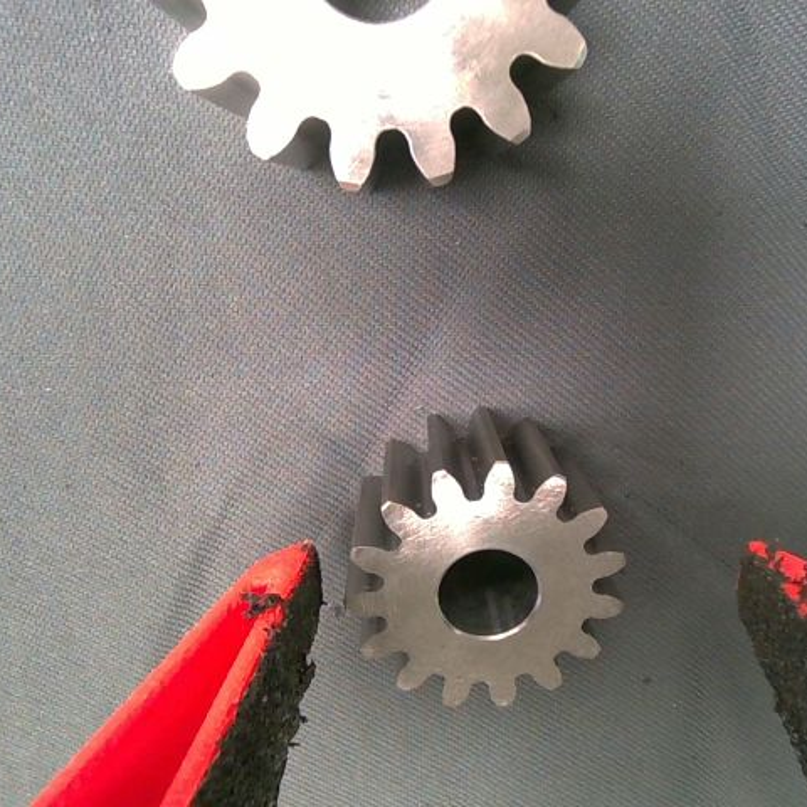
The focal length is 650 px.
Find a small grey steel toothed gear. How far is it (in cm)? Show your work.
Location: (505, 516)
Opposite edges: (354, 542), (604, 576)
Apparent size = √((604 − 354)² + (576 − 542)²) = 252 px
Physical size ≈ 3.8 cm
Depth = focal length × physical size / apparent size = 650 × 3.8 / 252 = 9.8 cm
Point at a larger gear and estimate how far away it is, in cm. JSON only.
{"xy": [370, 79], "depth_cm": 7.0}
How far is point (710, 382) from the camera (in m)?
0.116
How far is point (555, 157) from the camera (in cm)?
10.3
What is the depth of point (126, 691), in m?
0.122
